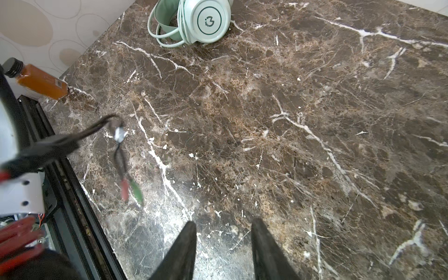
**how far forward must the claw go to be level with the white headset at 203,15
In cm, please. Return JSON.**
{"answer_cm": 32.7}

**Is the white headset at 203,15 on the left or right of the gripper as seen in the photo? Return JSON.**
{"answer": "left"}

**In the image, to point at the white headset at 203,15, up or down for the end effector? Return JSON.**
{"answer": "up"}

